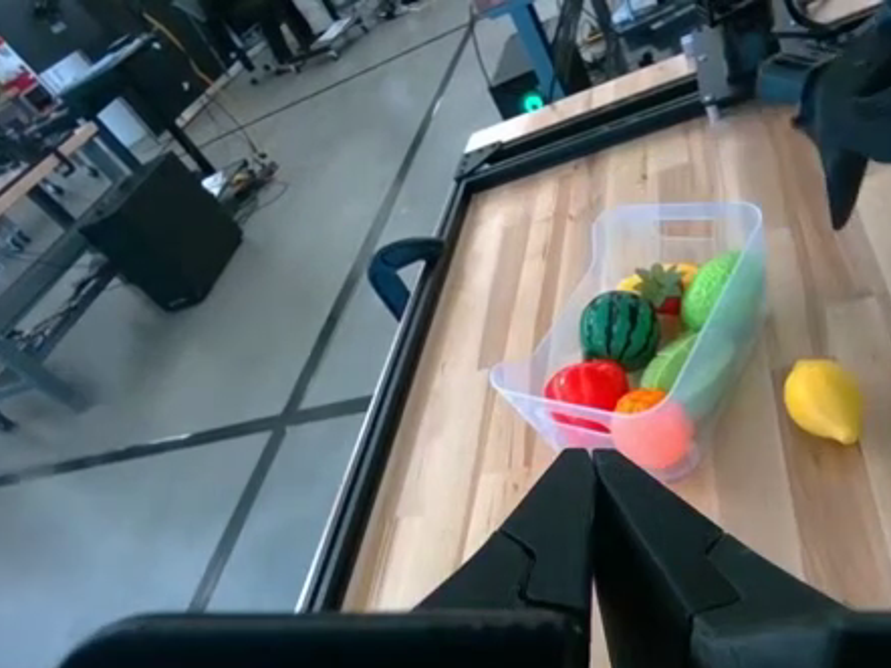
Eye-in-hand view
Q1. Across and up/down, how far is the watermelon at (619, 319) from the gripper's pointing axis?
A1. right: 0.042 meters / down: 0.066 meters

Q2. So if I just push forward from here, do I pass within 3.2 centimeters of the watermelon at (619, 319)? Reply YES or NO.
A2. NO

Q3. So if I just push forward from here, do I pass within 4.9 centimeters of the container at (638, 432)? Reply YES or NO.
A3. NO

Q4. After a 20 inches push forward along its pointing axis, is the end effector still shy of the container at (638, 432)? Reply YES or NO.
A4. NO

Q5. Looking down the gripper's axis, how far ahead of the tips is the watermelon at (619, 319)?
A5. 0.337 meters

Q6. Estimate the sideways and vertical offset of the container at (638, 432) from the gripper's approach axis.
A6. right: 0.046 meters / down: 0.112 meters

